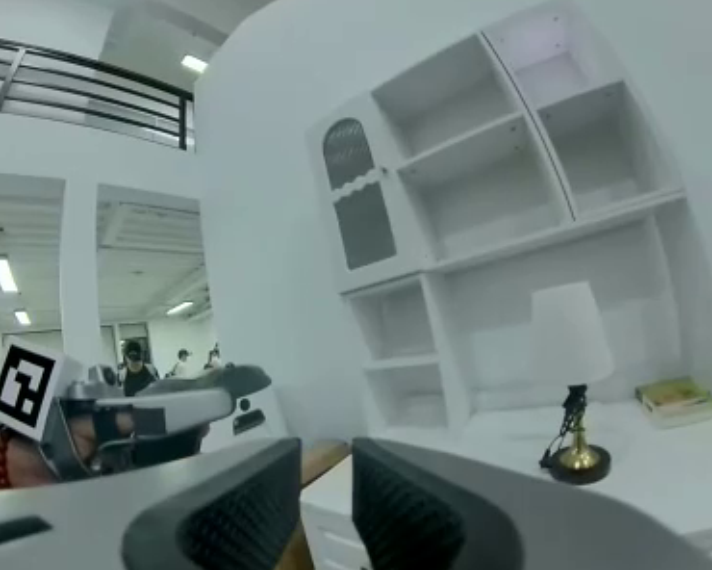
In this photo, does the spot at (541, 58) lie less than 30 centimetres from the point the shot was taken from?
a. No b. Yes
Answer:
a.
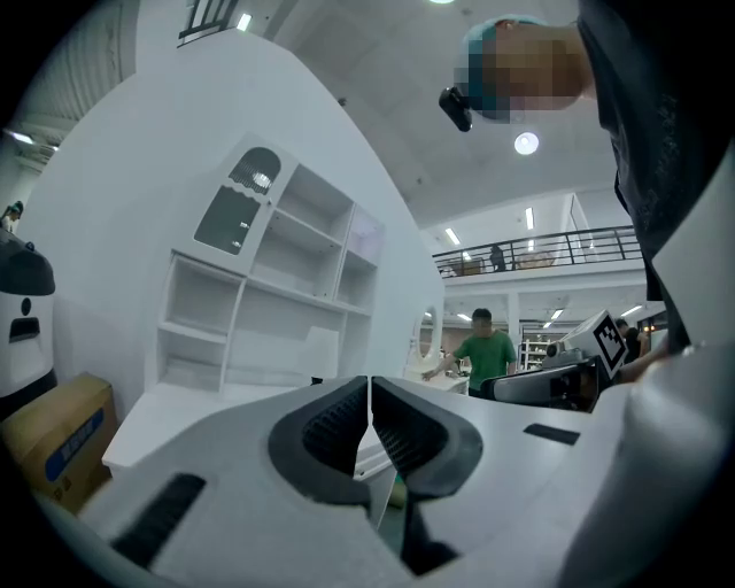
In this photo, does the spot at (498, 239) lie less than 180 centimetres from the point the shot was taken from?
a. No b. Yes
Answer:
a.
